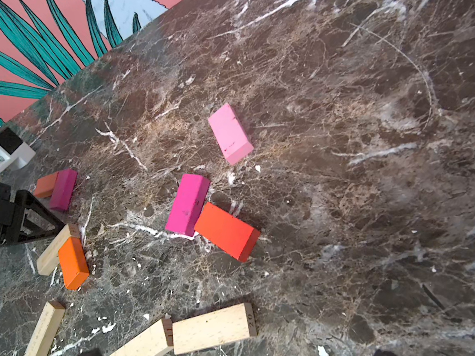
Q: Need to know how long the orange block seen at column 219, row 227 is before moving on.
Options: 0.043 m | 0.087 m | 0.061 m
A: 0.061 m
